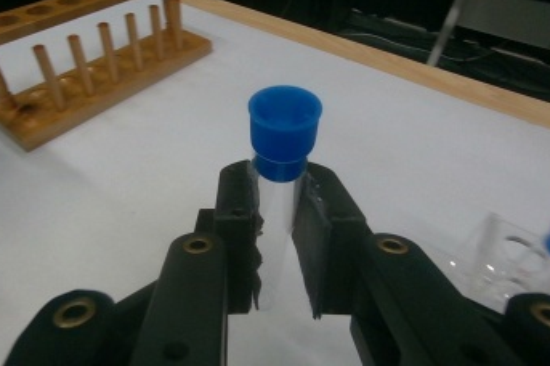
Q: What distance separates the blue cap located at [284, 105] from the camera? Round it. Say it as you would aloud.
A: eight centimetres
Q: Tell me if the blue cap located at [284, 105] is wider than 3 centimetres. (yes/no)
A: no
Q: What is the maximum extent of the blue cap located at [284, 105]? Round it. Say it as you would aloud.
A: two centimetres
